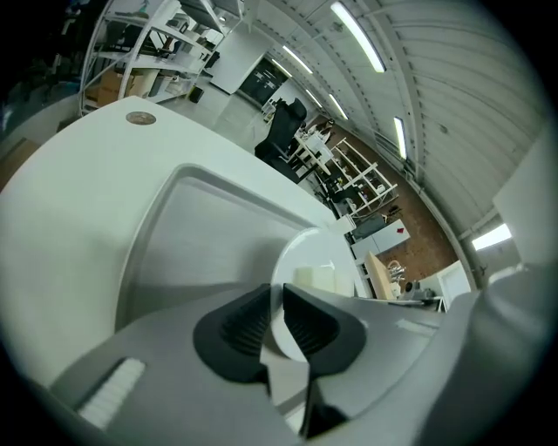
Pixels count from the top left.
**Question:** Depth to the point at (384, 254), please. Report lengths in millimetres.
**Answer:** 2614 mm

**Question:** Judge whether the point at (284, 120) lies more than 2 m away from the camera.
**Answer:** no

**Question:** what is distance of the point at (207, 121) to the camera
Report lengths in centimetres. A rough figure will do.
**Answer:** 162 cm

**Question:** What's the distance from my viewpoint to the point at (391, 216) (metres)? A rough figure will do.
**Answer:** 2.53 m

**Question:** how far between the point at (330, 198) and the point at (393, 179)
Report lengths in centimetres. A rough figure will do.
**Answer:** 187 cm

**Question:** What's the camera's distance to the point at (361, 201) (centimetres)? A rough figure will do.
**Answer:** 306 cm

